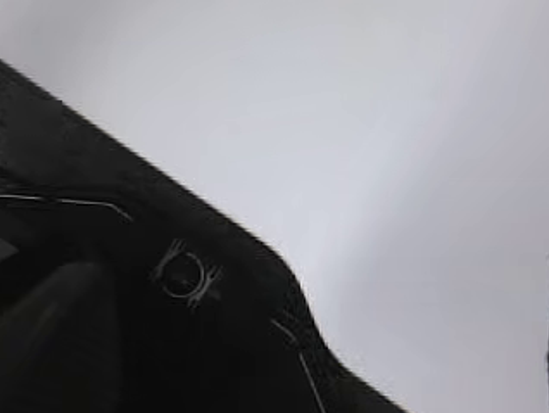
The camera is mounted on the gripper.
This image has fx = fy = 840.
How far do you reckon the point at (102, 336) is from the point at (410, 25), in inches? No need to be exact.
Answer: Somewhere around 11 inches.
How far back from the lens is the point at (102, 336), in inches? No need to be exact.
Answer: About 5 inches from the camera.
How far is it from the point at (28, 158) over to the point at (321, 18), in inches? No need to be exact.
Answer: About 35 inches, straight-line.
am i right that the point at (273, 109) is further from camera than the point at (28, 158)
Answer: no
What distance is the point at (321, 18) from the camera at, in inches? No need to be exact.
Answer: Somewhere near 15 inches.
